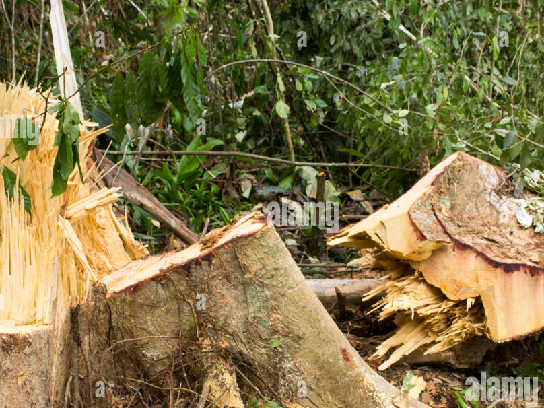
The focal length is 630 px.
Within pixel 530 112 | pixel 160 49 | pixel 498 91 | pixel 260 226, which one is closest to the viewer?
pixel 260 226

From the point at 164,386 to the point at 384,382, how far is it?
2.99 ft

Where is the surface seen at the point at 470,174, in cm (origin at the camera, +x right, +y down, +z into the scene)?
(102, -15, 322)

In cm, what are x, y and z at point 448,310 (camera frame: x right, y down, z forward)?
(82, 50, 290)

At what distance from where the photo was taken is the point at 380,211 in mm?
3080

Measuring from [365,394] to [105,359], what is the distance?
101 cm

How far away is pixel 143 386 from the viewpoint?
2.48 metres

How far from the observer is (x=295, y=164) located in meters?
4.08

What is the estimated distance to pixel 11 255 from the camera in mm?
2386

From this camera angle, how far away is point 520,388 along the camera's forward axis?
3009mm

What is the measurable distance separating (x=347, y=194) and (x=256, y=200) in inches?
27.2

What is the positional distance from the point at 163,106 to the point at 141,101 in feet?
0.32

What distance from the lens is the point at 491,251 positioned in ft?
9.26

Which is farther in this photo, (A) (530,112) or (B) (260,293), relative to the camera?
(A) (530,112)

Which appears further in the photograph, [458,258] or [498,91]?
[498,91]

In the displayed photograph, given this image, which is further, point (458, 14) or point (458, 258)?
point (458, 14)

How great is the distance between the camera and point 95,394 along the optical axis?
2.41 meters

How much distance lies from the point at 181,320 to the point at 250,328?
26 centimetres

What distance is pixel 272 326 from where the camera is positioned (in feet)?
7.96

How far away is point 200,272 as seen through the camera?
7.81ft

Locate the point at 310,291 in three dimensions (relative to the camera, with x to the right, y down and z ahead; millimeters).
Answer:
(153, 350, 2521)

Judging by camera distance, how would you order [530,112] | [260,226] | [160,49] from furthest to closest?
[530,112] > [160,49] > [260,226]

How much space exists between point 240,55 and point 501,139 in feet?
6.56
